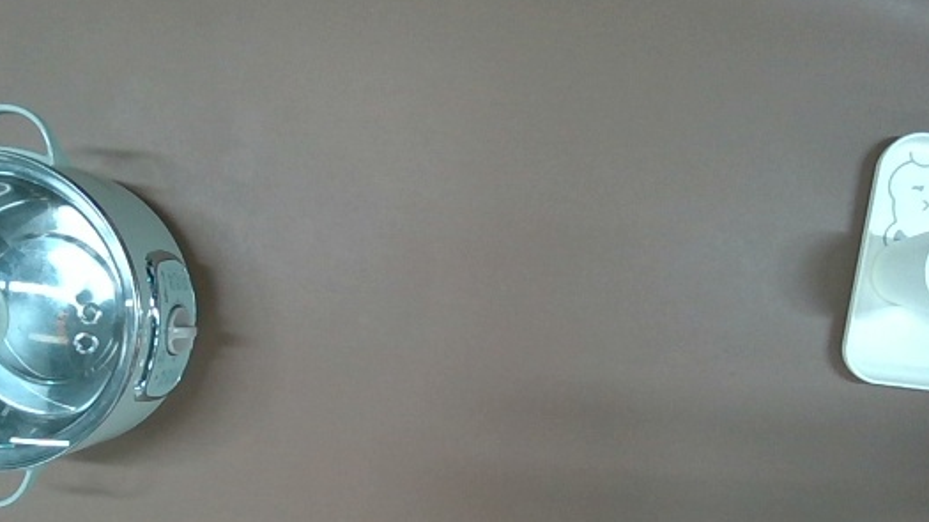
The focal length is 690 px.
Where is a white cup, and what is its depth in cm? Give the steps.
Pixel: (912, 271)
Endpoints: (913, 237), (913, 308)
Apparent size = 308 - 237 = 71 px
Physical size ≈ 5.8 cm
Distance from the camera = focal length × physical size / apparent size = 690 × 5.8 / 71 = 56.4 cm
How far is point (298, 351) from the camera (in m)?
0.640
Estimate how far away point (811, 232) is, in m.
0.611
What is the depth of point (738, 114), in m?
0.603
